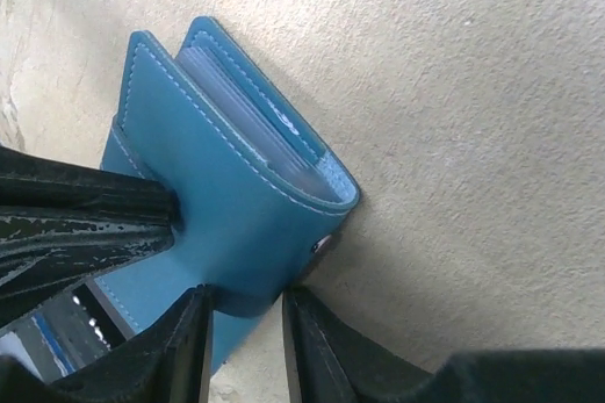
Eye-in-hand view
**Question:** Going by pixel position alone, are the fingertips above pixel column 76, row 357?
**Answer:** Yes.

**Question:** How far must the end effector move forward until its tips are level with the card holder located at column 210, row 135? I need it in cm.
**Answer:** 2.2 centimetres.

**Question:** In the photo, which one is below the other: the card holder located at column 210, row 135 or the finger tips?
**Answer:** The finger tips.

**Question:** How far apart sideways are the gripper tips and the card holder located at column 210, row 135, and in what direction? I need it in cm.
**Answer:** Left: 0.9 centimetres.

